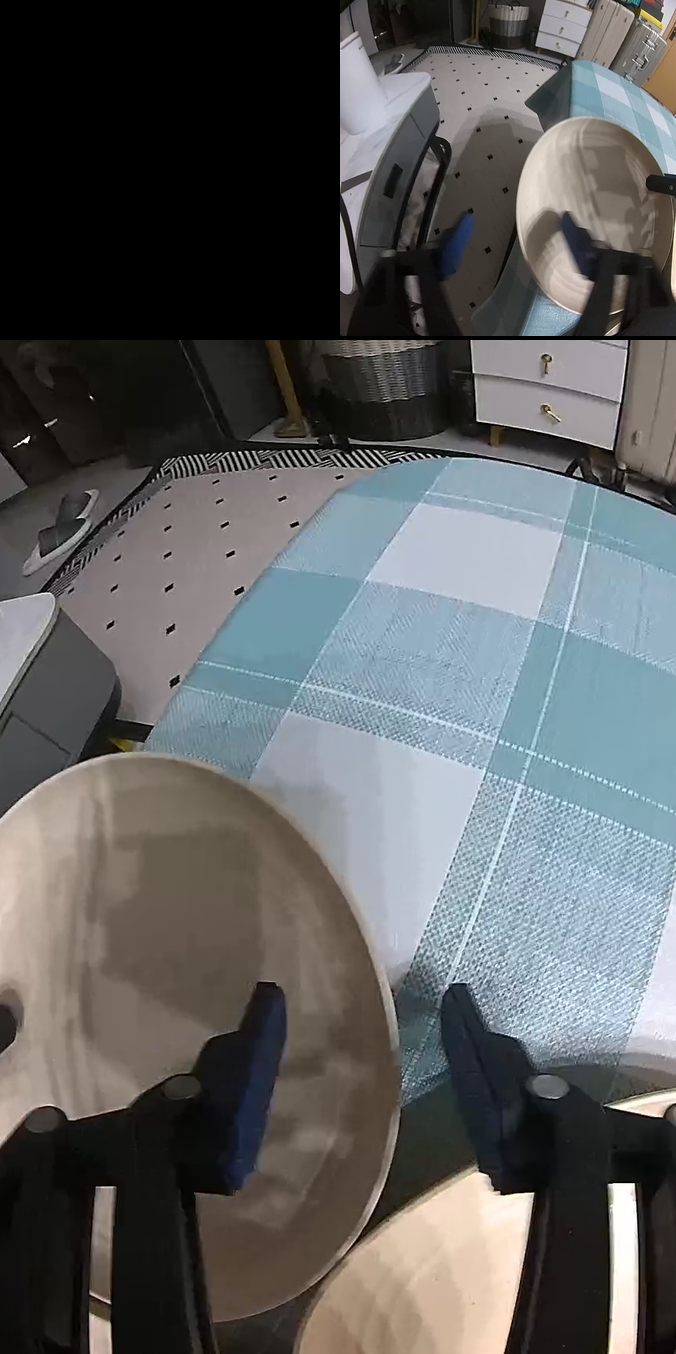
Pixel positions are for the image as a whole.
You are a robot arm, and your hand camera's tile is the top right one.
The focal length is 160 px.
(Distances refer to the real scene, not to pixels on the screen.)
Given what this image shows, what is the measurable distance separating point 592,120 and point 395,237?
462 millimetres

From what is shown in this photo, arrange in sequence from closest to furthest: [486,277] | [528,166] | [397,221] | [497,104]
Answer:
[528,166], [397,221], [486,277], [497,104]

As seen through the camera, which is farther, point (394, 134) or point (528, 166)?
point (394, 134)

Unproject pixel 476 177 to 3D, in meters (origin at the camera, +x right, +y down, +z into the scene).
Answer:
(-0.118, 0.035, 0.596)

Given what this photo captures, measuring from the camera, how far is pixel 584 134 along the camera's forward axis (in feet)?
0.500

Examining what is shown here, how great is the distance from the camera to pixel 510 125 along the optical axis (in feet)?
2.348

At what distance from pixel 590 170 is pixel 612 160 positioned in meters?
0.037

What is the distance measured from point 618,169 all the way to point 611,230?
0.237ft

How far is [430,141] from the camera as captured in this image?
426 millimetres

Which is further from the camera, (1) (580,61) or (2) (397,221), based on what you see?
(2) (397,221)

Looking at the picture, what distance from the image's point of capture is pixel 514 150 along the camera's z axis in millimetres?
660

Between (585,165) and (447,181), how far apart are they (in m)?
0.536

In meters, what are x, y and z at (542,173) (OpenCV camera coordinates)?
(0.028, 0.005, 0.128)

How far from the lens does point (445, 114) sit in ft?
2.366

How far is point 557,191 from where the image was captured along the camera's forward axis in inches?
5.20

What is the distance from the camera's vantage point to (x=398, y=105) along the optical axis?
283 mm

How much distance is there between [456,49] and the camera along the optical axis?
1.061 meters

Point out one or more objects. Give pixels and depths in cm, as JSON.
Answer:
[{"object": "cream plate", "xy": [592, 207], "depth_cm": 13.5}]
